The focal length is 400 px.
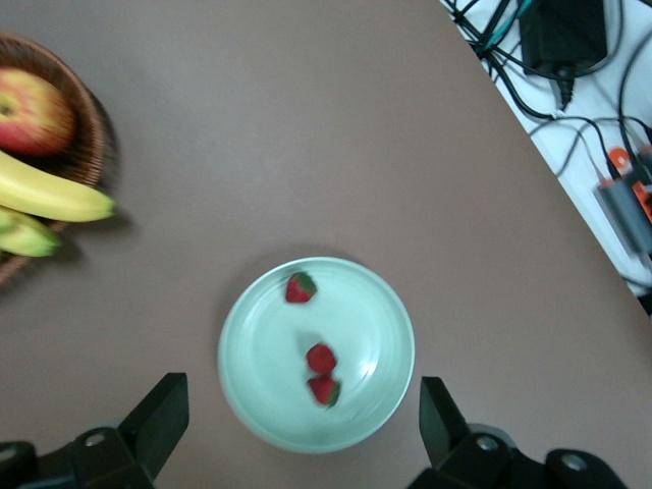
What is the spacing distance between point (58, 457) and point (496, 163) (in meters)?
0.465

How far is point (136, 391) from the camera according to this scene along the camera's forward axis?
1.330 ft

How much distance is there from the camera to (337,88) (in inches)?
16.98

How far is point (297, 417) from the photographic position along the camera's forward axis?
417mm

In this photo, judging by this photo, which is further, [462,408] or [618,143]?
[618,143]

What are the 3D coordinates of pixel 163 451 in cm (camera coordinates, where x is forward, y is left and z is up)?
(12.9, 5.4, -6.7)

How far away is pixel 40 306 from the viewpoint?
15.57 inches

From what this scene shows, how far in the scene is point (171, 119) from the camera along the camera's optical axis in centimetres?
41.1

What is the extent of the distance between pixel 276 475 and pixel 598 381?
39.1cm

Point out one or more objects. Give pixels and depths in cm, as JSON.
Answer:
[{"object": "plate", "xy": [263, 351], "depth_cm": 41.6}, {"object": "banana", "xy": [51, 194], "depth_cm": 33.1}, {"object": "berries", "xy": [300, 288], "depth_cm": 39.8}, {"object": "basket", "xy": [90, 153], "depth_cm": 37.7}]

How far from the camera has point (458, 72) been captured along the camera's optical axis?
0.448 meters

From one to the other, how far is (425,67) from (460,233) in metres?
0.192

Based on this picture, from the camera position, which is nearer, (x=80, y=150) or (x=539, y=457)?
(x=80, y=150)

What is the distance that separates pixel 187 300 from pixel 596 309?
47.1 cm

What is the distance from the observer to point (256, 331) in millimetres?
414

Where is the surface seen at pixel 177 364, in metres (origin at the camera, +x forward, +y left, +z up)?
(0.411, 0.158, -0.121)

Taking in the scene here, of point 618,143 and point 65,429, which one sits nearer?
point 65,429

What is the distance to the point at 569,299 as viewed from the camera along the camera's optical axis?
0.464m
